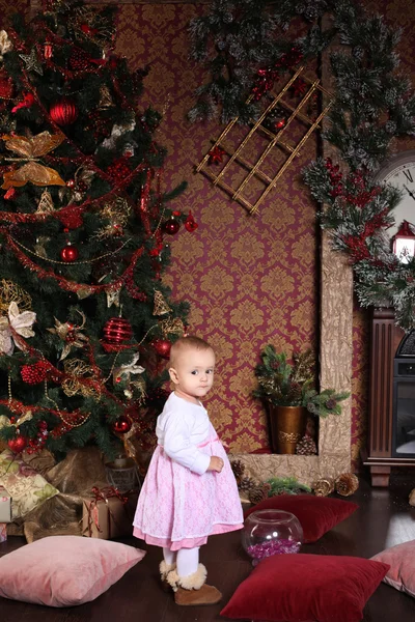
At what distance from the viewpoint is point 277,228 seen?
5371 mm

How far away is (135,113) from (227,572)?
2.64 m

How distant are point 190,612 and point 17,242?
2.13m

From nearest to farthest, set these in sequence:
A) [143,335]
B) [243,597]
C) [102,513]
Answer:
[243,597] < [102,513] < [143,335]

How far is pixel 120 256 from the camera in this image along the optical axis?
4457 millimetres

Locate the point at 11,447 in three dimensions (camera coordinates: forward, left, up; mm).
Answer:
(4051, 1011, -705)

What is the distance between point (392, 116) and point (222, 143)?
3.74 feet

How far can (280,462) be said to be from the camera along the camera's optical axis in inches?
204

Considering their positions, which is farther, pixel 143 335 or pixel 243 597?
pixel 143 335

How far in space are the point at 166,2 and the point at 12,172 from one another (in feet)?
6.28

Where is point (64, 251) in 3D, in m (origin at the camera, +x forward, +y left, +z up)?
(4.16, 0.76, 0.32)

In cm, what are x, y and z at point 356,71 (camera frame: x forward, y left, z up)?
(502, -95, 154)

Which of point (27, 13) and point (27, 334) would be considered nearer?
point (27, 334)

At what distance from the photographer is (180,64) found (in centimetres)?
533

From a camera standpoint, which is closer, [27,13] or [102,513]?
[102,513]

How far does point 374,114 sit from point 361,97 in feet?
0.45

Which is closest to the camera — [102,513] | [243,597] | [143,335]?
[243,597]

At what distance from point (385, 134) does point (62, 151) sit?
82.8 inches

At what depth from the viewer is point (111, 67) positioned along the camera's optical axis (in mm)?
4504

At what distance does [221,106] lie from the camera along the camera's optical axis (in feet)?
17.2

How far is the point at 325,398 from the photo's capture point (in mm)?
5105

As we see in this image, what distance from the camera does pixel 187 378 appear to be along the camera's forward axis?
3.14 metres

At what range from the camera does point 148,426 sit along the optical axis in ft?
15.5
